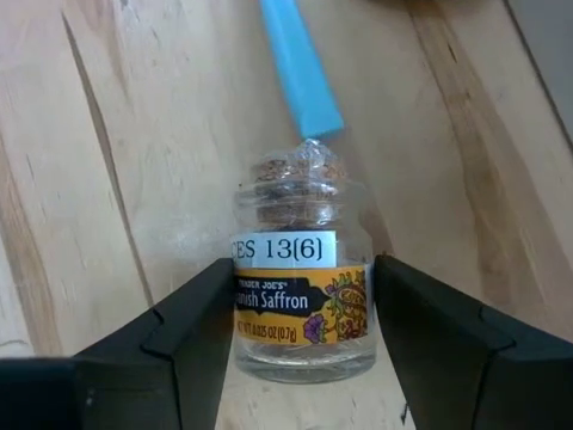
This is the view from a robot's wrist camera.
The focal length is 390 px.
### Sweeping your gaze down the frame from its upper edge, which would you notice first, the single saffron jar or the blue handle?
the blue handle

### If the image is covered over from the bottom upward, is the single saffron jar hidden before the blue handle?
yes

